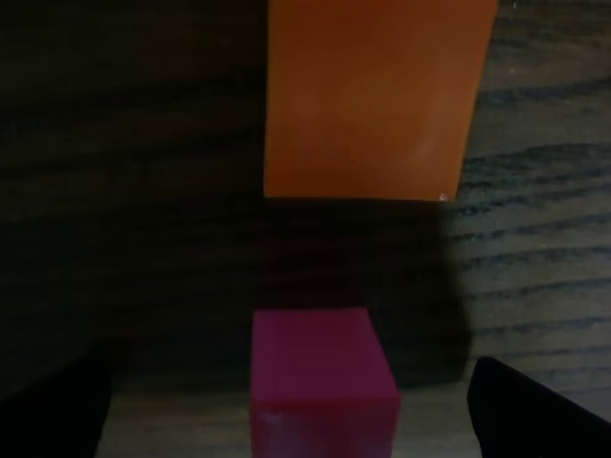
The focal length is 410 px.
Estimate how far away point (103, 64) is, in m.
0.070
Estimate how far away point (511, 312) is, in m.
0.095
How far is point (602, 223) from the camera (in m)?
0.087
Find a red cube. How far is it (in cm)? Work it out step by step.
Pixel: (325, 396)
Edge pixels: (251, 382), (393, 382)
Span in the image = 393 - 251 = 142 px
Physical span ≈ 2.4 cm
Depth = focal length · physical span / span in the image = 410 · 2.4 / 142 = 6.9 cm
